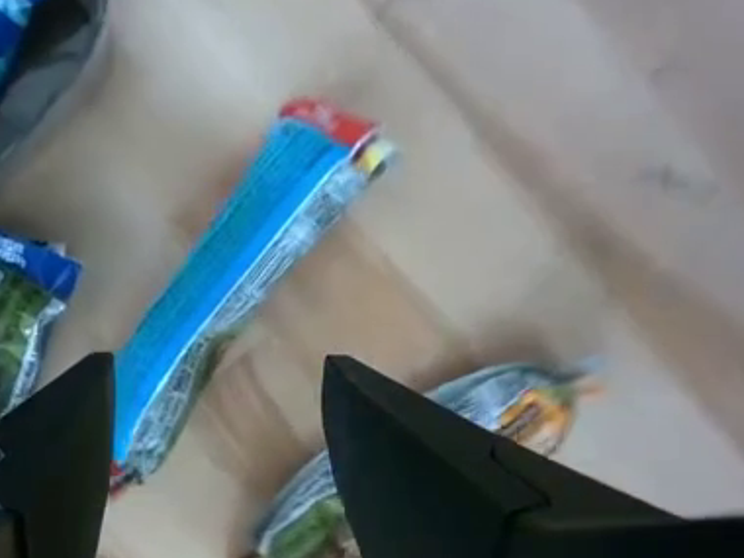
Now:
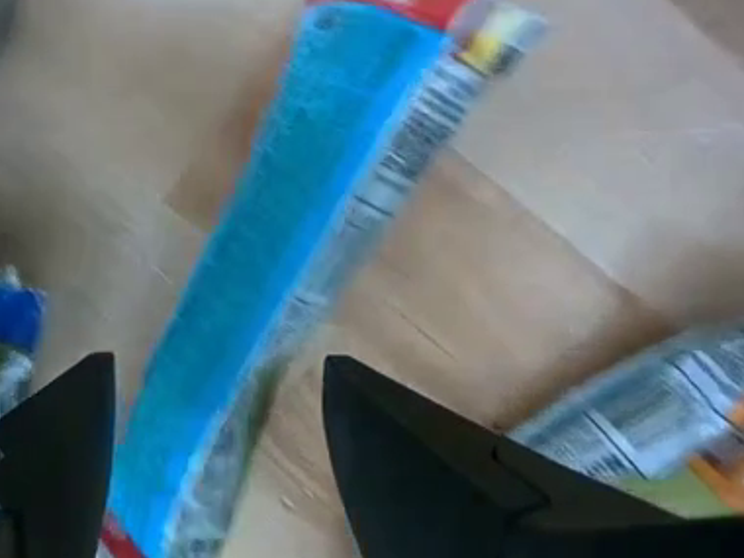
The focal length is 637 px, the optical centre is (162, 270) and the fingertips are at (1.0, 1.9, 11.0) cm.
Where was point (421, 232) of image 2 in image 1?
[324, 266]
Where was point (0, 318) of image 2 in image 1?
[49, 275]
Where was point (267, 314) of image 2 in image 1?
[221, 295]
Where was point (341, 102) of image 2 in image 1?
[286, 176]
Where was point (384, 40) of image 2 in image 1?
[315, 146]
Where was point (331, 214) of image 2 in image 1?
[272, 238]
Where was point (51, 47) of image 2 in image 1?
[118, 115]
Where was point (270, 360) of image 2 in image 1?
[218, 324]
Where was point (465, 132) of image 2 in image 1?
[356, 209]
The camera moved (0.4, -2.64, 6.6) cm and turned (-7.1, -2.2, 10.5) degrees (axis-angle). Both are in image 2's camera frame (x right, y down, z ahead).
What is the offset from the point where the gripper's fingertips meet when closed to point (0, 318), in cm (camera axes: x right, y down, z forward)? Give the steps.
Match in image 1: (49, 275)
Lens distortion: small
Corrected for the turn = (49, 275) rotated by (7.1, 2.2, -10.5) degrees = (69, 215)
Disparity in y = 215 - 318 = -103 px
Pixels from centre = 215 - 270 = -55 px
Depth = (focal length · move down - pixels from centre · move ahead) / disparity = (637 · (-2.64) - (-55) · 6.6) / (-103) = (-1681.68 - (-363)) / (-103) = -1318.68 / (-103) = 12.8 cm
Right of the camera = (x - centre x) · depth / focal length = (0 - 162) · 12.8 / 637 = -3.3 cm
Down from the camera = (y - centre y) · depth / focal length = (318 - 270) · 12.8 / 637 = 1.0 cm
From the fingertips = (right, down, depth) - fingertips = (-3.3, 1.0, 12.8) - (1.0, 1.9, 11.0) = (-4.3, -0.9, 1.8) cm
Between the fingers? no
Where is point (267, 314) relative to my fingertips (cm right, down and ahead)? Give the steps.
Match in image 1: (221, 295)
Lens distortion: small
Corrected for the turn = (221, 295) rotated by (7.1, 2.2, -10.5) degrees = (242, 203)
Disparity in y = 203 - 314 = -111 px
Pixels from centre = 203 - 270 = -67 px
Depth = (focal length · move down - pixels from centre · move ahead) / disparity = (637 · (-2.64) - (-67) · 6.6) / (-111) = (-1681.68 - (-442.2)) / (-111) = -1239.48 / (-111) = 11.2 cm
Right of the camera = (x - centre x) · depth / focal length = (267 - 162) · 11.2 / 637 = 1.8 cm
Down from the camera = (y - centre y) · depth / focal length = (314 - 270) · 11.2 / 637 = 0.8 cm
From the fingertips = (right, down, depth) - fingertips = (1.8, 0.8, 11.2) - (1.0, 1.9, 11.0) = (0.8, -1.1, 0.2) cm
Between the fingers? maybe
